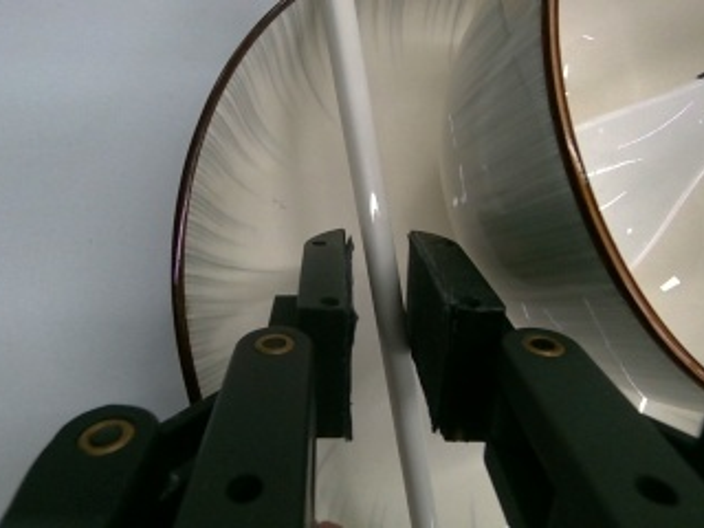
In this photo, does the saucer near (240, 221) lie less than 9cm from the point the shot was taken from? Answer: No
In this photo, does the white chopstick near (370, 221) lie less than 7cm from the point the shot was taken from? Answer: No
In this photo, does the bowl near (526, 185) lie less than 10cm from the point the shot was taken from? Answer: Yes
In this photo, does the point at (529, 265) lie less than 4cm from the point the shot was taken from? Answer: No
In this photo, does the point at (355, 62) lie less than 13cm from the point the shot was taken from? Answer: Yes
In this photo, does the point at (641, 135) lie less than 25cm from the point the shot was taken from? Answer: Yes
